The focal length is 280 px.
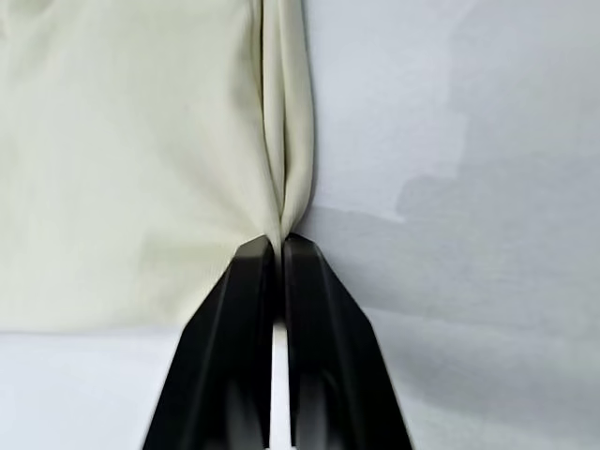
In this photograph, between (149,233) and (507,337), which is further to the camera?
(149,233)

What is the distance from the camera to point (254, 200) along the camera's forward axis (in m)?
0.092

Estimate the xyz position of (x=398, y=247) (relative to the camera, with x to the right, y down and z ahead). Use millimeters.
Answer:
(30, 3, 85)

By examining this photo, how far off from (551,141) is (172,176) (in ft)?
0.381

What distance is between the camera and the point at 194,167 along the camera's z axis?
103 millimetres

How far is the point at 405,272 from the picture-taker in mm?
84

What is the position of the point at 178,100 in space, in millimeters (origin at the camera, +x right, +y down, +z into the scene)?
(-46, -51, 107)

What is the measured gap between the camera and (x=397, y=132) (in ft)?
0.278

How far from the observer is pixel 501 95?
0.073 m

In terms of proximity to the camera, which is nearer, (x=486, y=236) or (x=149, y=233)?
(x=486, y=236)

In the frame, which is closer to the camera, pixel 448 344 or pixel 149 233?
pixel 448 344

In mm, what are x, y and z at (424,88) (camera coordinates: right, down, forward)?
(35, -43, 81)

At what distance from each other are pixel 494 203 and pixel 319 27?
7.7 cm

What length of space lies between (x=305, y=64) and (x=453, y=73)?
4.4 cm

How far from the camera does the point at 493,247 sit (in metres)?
0.075

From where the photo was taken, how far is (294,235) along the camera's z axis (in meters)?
0.087

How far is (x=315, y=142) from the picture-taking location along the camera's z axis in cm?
9.5

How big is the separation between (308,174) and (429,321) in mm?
57

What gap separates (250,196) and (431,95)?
6.1 cm

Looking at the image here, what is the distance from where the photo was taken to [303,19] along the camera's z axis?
93 mm

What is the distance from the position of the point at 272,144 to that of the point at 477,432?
100mm
